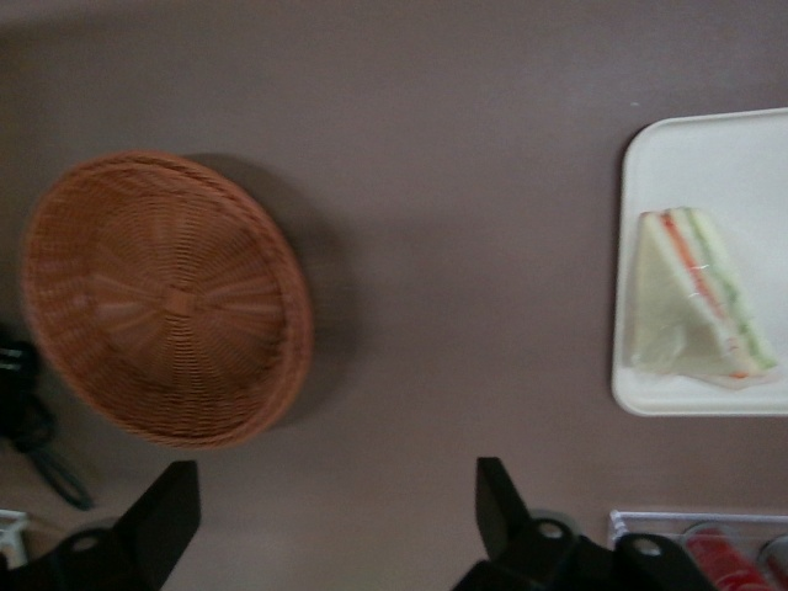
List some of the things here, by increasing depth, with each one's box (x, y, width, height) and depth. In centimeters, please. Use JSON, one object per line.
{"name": "white tray", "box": [612, 108, 176, 307], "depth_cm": 38.5}
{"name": "wrapped sandwich", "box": [632, 207, 145, 182], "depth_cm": 42.4}
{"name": "red can", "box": [683, 523, 90, 68], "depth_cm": 46.8}
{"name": "brown wicker basket", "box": [23, 151, 290, 297], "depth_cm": 48.4}

